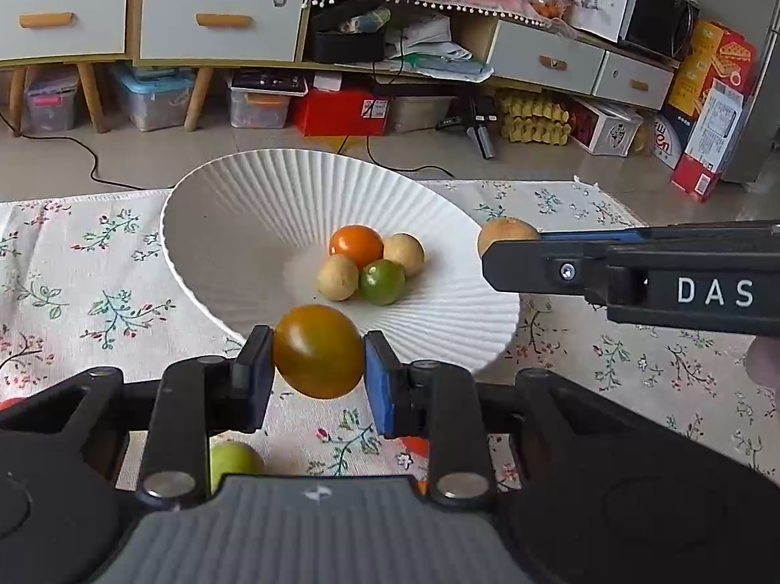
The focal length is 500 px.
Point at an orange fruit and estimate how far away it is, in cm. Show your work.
Position in the image: (355, 245)
Endpoints: (334, 232), (382, 258)
Size in the image = √((382 - 334)² + (258 - 232)²) = 55 px
Physical size ≈ 3.3 cm
Depth = focal length · physical size / size in the image = 500 · 3.3 / 55 = 30.0 cm
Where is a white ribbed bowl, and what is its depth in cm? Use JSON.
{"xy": [232, 229], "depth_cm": 29.1}
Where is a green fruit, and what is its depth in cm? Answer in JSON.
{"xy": [232, 459], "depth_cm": 17.9}
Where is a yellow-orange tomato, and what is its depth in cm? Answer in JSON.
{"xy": [317, 352], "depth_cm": 14.8}
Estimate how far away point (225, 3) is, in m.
0.98
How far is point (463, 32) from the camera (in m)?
1.27
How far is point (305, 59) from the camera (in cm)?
112.3
